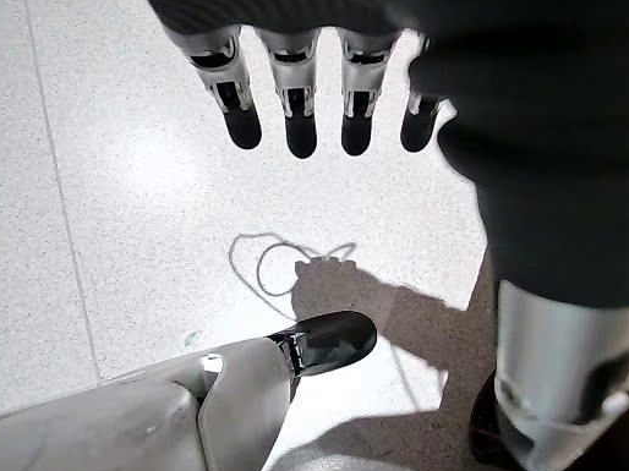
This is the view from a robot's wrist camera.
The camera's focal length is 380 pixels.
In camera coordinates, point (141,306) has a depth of 0.491 m.
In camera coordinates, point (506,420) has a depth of 0.092 m.
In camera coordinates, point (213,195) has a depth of 0.540 m.
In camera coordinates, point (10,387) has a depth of 0.456 m.
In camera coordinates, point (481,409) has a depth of 0.467 m.
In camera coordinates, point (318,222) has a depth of 0.539 m.
